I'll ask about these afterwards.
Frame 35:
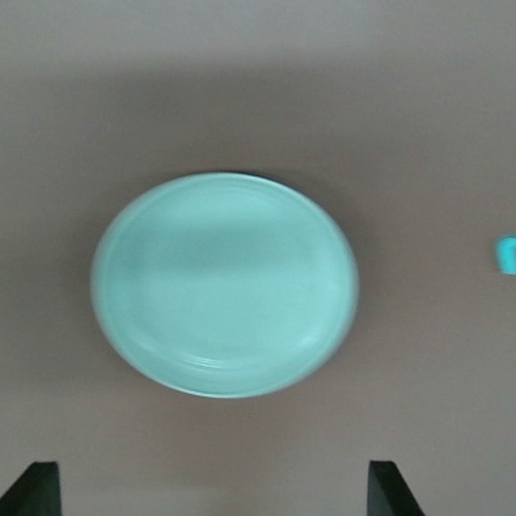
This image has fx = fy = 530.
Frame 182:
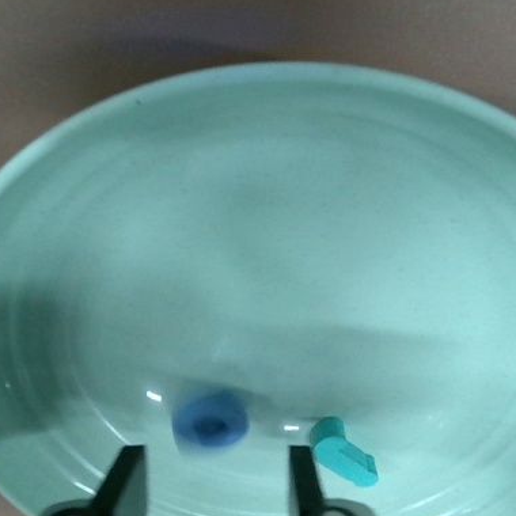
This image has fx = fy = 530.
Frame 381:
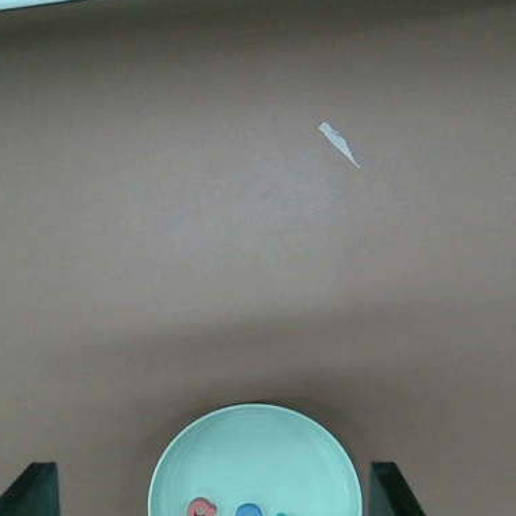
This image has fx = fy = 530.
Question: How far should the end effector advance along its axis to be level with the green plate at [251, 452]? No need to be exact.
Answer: ~329mm

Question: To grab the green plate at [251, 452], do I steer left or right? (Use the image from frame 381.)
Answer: right

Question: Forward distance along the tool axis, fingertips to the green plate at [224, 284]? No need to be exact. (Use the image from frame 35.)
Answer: ~268mm

